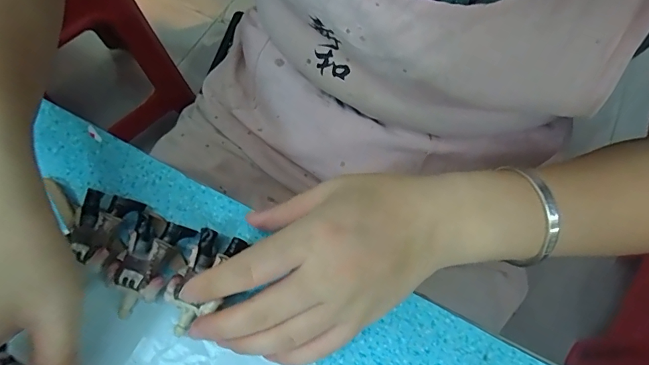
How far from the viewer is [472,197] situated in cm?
22.8

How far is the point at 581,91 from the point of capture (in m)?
0.231

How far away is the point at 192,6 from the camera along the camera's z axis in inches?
52.68

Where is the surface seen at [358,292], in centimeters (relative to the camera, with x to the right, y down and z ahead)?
(1.7, 5.6, 21.3)

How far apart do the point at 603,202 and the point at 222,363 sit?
0.259 meters

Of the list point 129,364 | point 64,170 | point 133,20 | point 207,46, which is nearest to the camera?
point 129,364

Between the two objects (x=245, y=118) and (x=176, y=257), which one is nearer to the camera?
(x=176, y=257)

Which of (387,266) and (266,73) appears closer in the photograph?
(387,266)

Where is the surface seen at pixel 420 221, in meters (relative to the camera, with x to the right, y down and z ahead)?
(0.051, 0.021, 0.222)

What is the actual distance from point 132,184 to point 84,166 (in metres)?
0.036

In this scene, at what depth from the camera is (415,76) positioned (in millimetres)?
256

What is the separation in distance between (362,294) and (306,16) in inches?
7.16

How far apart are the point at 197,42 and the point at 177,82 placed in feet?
0.837

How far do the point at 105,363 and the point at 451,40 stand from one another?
0.260 m

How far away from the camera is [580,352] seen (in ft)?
2.836

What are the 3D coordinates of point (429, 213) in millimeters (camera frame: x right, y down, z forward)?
(57, 17, 224)

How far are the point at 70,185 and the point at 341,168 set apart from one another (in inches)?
8.24

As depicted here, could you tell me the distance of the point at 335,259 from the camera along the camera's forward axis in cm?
20.6

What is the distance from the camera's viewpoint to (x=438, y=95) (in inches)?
10.73

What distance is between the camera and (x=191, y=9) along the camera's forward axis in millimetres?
1338

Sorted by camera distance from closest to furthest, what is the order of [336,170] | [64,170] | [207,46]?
[64,170] → [336,170] → [207,46]

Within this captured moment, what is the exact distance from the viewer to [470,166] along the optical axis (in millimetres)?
366
